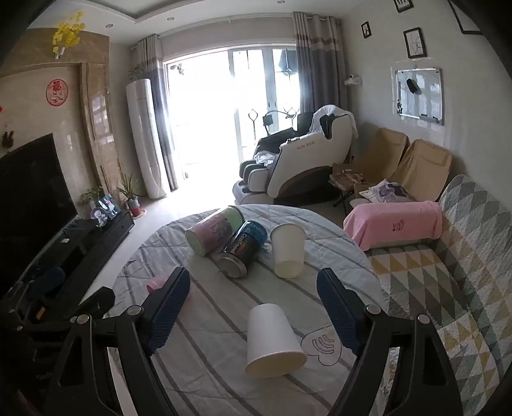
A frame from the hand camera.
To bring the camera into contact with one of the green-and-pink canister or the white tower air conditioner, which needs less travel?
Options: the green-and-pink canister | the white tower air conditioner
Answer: the green-and-pink canister
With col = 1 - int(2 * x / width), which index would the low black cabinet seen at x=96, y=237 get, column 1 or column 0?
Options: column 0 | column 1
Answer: column 1
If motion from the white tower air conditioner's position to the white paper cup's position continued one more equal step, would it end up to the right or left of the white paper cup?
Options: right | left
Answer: right
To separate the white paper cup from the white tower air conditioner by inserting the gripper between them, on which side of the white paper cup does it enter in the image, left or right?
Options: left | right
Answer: left
